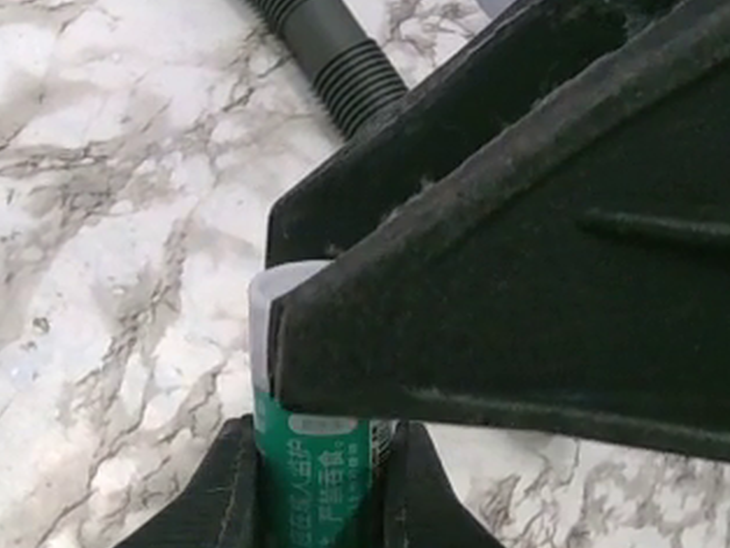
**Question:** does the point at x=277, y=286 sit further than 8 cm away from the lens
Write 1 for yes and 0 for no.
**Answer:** 1

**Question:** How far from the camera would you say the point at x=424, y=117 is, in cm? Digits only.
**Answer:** 12.8

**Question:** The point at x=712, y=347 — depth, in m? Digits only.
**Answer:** 0.100

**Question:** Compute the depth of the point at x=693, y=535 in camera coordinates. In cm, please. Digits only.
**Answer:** 55.8

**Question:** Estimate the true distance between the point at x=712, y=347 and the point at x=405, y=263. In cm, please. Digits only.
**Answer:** 3.6

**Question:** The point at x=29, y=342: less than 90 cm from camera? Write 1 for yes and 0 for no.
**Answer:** 1

